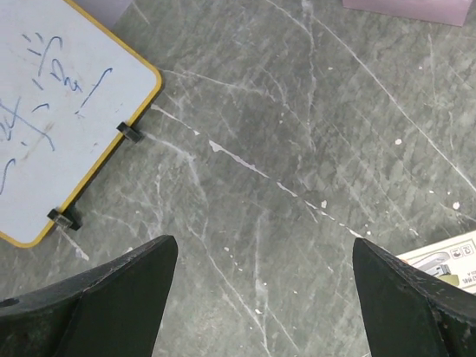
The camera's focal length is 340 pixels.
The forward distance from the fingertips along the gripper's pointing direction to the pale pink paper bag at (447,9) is 13.5 inches.
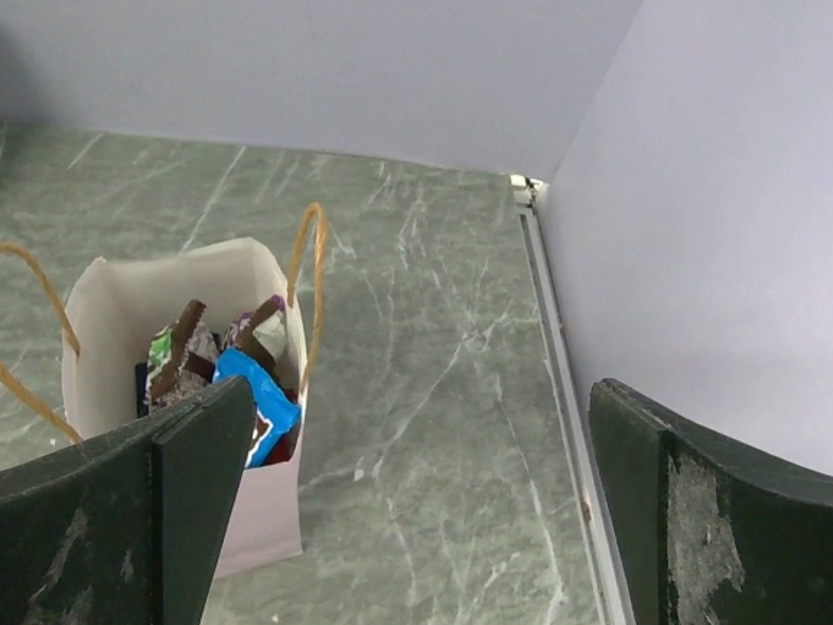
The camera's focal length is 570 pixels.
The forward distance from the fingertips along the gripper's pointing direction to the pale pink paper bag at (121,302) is 5.3 inches.
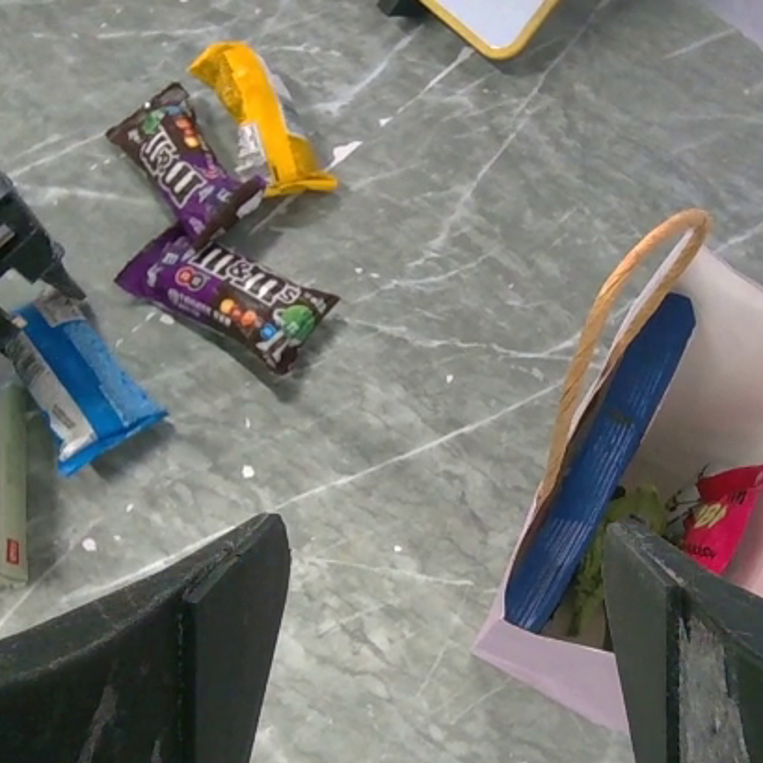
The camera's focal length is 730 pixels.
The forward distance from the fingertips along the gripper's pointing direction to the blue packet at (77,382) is 7.9 inches.
